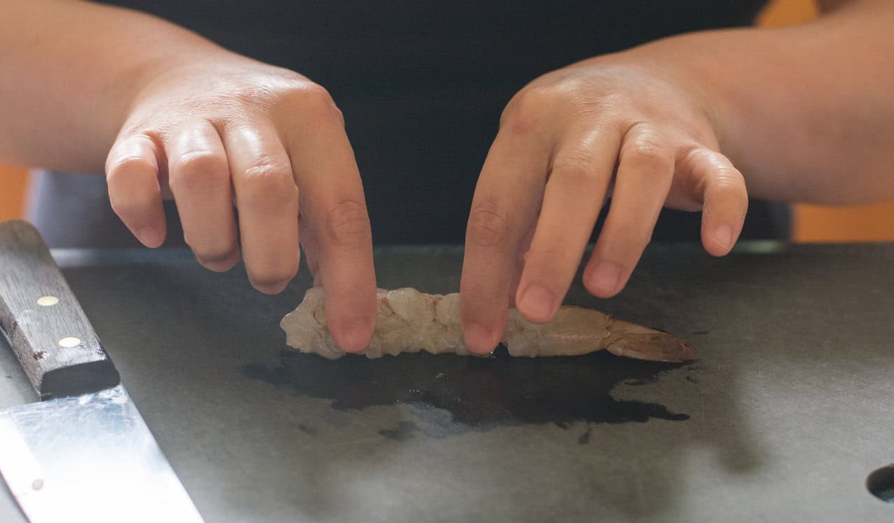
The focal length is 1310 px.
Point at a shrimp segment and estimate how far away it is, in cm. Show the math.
Location: (444, 330)
Edge pixels: (280, 322), (691, 348)
Apparent span = √((691 − 280)² + (348 − 322)²) = 412 px
True span ≈ 13.2 cm
Depth = focal length × true span ÷ apparent span = 1310 × 13.2 ÷ 412 = 42.0 cm
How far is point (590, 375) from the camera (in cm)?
40.9
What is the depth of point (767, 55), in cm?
50.0
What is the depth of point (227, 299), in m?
0.453
